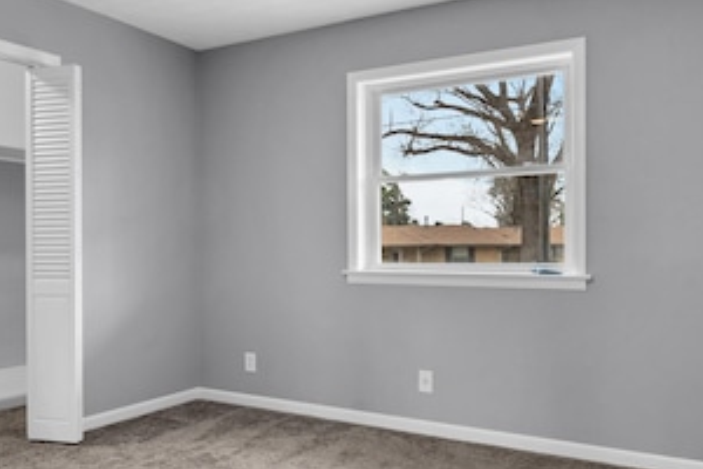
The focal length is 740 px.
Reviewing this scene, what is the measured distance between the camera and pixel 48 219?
12.9 feet

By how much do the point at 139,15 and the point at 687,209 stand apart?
3.19 m

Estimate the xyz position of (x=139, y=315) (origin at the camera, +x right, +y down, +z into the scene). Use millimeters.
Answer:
(-1377, 523, 4598)

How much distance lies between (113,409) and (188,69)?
7.75ft

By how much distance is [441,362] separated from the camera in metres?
4.29

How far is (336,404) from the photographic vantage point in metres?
4.61

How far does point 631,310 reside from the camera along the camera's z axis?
3.82m

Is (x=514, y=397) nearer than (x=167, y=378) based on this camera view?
Yes

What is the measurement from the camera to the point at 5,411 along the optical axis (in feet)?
15.3

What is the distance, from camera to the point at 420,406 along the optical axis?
4.35m

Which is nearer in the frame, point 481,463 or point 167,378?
point 481,463

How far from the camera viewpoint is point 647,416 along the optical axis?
3775 millimetres

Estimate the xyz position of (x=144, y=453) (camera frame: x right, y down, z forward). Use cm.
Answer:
(-110, 116, 375)

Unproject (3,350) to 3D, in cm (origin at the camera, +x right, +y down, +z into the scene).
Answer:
(-260, 87, 520)

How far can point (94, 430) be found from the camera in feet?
13.7

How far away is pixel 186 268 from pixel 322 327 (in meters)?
1.07

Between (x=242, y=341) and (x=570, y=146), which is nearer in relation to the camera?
(x=570, y=146)

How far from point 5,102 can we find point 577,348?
3.74 meters

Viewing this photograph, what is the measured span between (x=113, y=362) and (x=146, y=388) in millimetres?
349

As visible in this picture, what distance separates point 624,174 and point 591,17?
0.82 m

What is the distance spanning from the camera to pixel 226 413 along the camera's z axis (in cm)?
465
